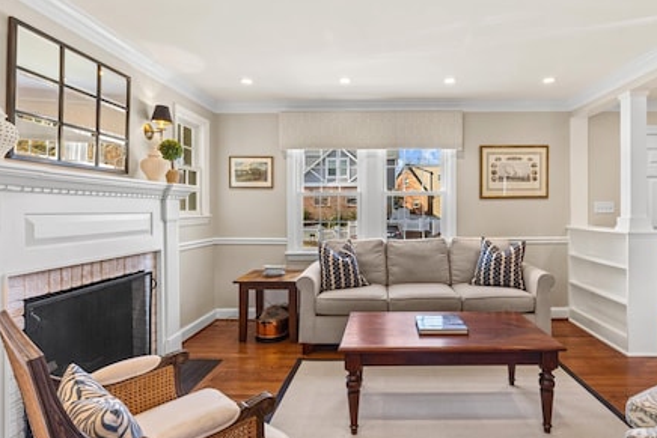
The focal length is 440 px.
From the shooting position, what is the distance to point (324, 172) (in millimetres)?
4908

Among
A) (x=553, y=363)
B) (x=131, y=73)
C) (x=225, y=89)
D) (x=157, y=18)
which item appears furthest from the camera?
(x=225, y=89)

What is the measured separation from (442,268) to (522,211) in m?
1.20

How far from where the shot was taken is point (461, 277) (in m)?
4.19

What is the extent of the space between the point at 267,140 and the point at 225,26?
2.08 meters

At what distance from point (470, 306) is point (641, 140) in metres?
2.01

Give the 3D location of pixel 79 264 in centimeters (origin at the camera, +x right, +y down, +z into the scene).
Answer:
(-137, 25, 264)

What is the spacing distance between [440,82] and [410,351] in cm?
257

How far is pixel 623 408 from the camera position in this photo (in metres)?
2.47

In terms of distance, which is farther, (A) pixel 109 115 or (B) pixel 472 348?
(A) pixel 109 115

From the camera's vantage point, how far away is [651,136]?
4.38m

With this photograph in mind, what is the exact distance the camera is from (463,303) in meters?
3.63

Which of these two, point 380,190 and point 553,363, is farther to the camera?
point 380,190

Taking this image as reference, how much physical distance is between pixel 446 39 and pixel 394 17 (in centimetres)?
51

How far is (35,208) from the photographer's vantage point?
2.30 metres

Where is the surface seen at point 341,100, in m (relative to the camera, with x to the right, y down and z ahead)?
(0.16, -1.26, 4.64)

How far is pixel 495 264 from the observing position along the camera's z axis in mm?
3930

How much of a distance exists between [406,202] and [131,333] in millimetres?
2881

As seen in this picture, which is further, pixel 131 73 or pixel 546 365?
pixel 131 73

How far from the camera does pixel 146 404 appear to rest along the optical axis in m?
1.82

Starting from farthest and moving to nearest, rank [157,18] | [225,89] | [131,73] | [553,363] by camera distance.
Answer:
[225,89], [131,73], [157,18], [553,363]

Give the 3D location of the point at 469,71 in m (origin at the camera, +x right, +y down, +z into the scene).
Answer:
(1.20, -1.25, 3.56)

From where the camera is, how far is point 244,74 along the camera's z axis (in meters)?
3.88
